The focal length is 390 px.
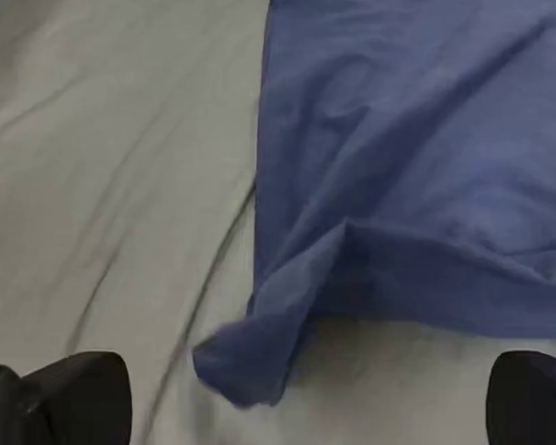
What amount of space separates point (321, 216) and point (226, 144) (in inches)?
3.22

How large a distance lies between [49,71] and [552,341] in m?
0.406

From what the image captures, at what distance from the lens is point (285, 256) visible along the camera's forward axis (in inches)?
7.08

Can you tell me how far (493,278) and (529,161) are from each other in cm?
9.9

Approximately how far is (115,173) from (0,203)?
87 mm

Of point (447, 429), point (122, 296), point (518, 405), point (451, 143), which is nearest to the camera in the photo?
point (518, 405)

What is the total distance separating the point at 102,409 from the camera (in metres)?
0.079

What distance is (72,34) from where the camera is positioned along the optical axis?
32.0cm

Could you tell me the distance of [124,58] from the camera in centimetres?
28.8

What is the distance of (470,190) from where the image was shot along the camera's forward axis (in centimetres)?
20.0

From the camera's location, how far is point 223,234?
20.0 cm

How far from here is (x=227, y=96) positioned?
255 mm

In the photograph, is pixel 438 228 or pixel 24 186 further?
pixel 24 186

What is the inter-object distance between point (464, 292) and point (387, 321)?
0.037 metres

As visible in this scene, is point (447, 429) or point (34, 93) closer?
point (447, 429)

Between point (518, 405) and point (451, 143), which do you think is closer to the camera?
point (518, 405)

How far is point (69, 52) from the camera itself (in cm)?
30.3

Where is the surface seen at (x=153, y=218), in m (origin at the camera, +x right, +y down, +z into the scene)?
(-0.068, -0.001, 0.208)

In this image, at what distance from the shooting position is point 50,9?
362 millimetres

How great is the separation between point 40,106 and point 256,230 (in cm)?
21.1

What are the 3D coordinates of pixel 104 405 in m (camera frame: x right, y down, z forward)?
(-0.041, 0.043, 0.081)

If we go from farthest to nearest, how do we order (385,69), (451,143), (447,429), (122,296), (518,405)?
(385,69) > (451,143) > (122,296) > (447,429) > (518,405)

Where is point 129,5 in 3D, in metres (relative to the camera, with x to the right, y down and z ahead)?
(-0.156, -0.217, 0.340)
